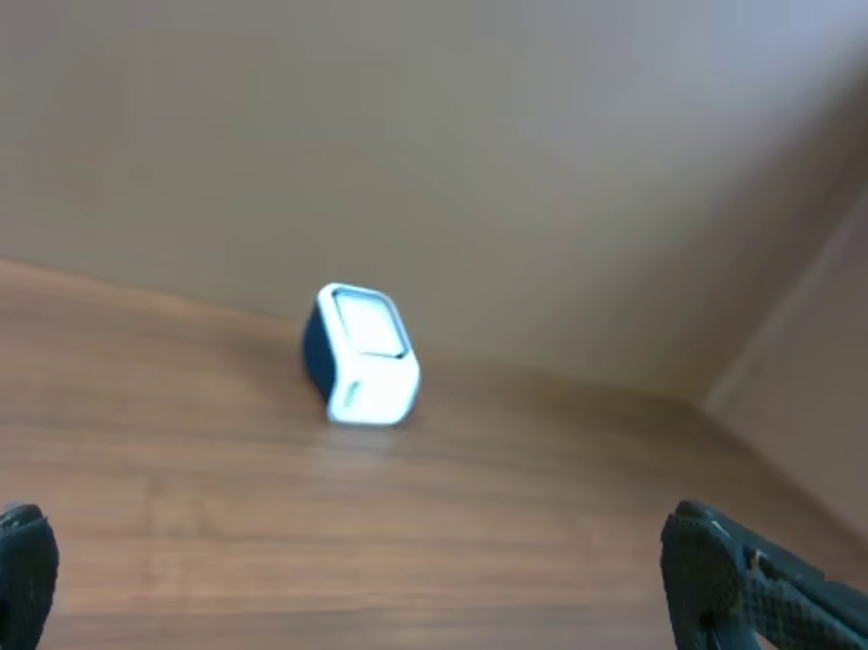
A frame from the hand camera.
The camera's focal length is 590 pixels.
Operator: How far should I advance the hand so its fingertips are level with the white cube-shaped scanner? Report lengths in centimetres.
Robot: 39.4 cm
